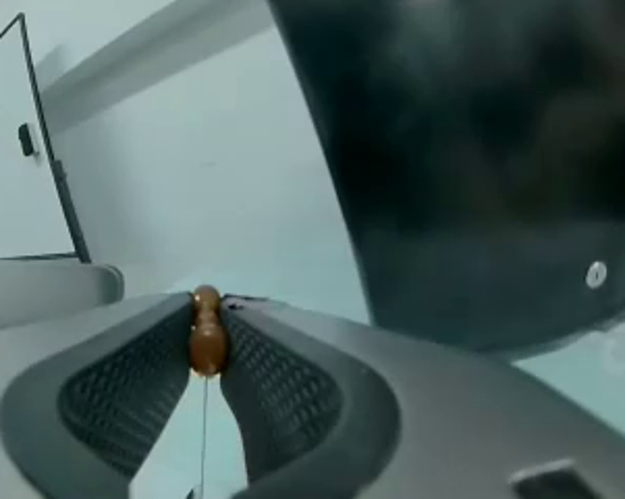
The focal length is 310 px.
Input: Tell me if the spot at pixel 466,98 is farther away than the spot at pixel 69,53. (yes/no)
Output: No.
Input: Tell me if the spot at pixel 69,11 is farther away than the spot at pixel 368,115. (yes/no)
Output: Yes.
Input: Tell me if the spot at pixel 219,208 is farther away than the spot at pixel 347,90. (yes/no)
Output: Yes.
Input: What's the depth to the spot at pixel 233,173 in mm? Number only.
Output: 961
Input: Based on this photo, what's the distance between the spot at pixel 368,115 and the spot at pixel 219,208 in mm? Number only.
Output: 852
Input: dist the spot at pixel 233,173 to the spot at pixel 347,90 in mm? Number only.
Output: 781
